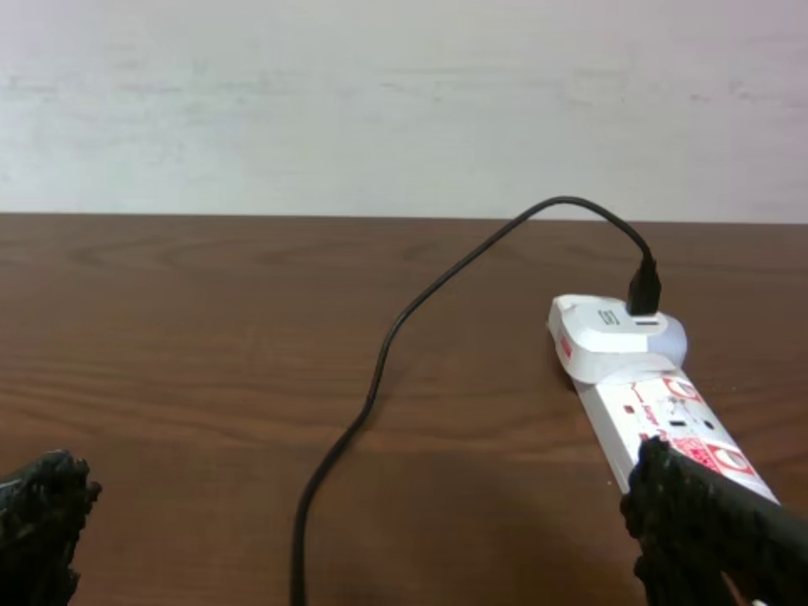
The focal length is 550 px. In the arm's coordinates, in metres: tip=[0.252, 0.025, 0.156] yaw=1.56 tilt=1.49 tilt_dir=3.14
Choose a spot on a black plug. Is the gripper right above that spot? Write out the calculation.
Black plug: at (643, 293)
Where the gripper would land: below the picture
Offset right in the picture ~ 0.173 m
Offset up in the picture ~ 0.224 m
Picture right, in the arm's axes = (cos(yaw), sin(yaw)) = (cos(1.56), sin(1.56)) = (0.011, 1.000)
Picture up, in the arm's axes = (-sin(yaw), cos(yaw)) = (-1.000, 0.011)
Move = offset right * picture right + offset up * picture up = 0.173 * (0.011, 1.000) + 0.224 * (-1.000, 0.011) = (-0.222, 0.175) m
Target = tip + move = (0.252, 0.025) + (-0.222, 0.175) = (0.030, 0.200) m
Distance to move = sqrt((-0.222)**2 + 0.175**2) = 0.283 m
Lined up (within 0.02 m)? 0.283 >= 0.02, so no
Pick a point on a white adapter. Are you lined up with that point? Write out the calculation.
White adapter: at (621, 352)
Where the gripper would land: below the picture
Offset right in the picture ~ 0.155 m
Offset up in the picture ~ 0.200 m
Picture right, in the arm's axes = (cos(yaw), sin(yaw)) = (cos(1.56), sin(1.56)) = (0.011, 1.000)
Picture up, in the arm's axes = (-sin(yaw), cos(yaw)) = (-1.000, 0.011)
Move = offset right * picture right + offset up * picture up = 0.155 * (0.011, 1.000) + 0.200 * (-1.000, 0.011) = (-0.198, 0.157) m
Target = tip + move = (0.252, 0.025) + (-0.198, 0.157) = (0.054, 0.182) m
Distance to move = sqrt((-0.198)**2 + 0.157**2) = 0.253 m
Lined up (within 0.02 m)? 0.253 >= 0.02, so no
